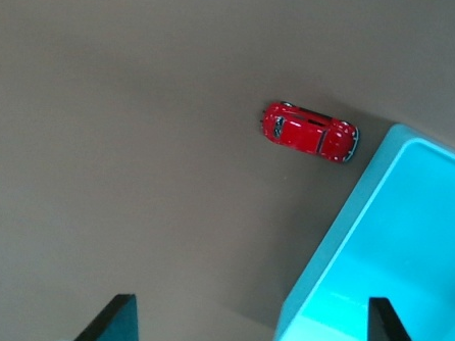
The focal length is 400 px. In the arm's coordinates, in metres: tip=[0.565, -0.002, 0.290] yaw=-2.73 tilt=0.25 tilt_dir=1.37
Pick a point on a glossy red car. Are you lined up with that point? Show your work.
Glossy red car: at (310, 132)
Where the gripper would land: (302, 147)
Gap right in the image: about 0.008 m
Gap up in the image: about 0.016 m
Image right, in the arm's axes = (cos(yaw), sin(yaw)) = (cos(-2.73), sin(-2.73)) = (-0.916, -0.400)
Image up, in the arm's axes = (-sin(yaw), cos(yaw)) = (0.400, -0.916)
Move = gap right * image right + gap up * image up = 0.008 * (-0.916, -0.400) + 0.016 * (0.400, -0.916) = (-0.001, -0.018) m
Target = tip + move = (0.565, -0.002) + (-0.001, -0.018) = (0.564, -0.020) m
Length of the move = sqrt((-0.001)^2 + (-0.018)^2) = 0.018 m
Lined up (within 0.02 m)? 0.018 < 0.02, so yes
